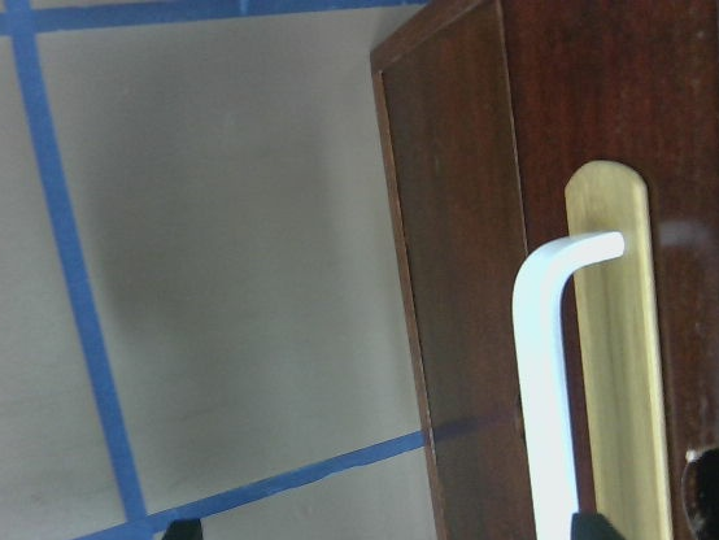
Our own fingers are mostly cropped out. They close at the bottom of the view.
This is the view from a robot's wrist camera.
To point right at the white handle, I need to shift 46 millimeters to the right and 67 millimeters up.
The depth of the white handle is 169 millimeters.
